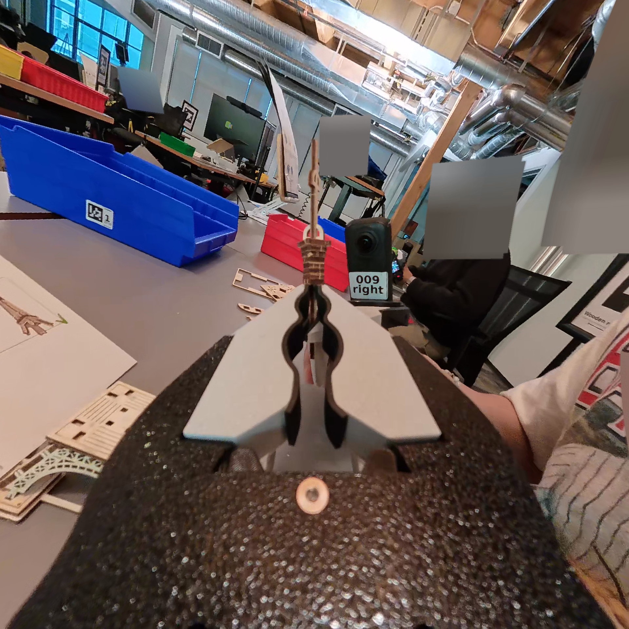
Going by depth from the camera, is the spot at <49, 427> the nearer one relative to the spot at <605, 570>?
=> Yes.
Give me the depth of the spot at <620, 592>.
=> It's 7.3 inches away.
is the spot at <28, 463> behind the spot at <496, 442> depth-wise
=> Yes.
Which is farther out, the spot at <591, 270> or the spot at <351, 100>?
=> The spot at <351, 100> is more distant.
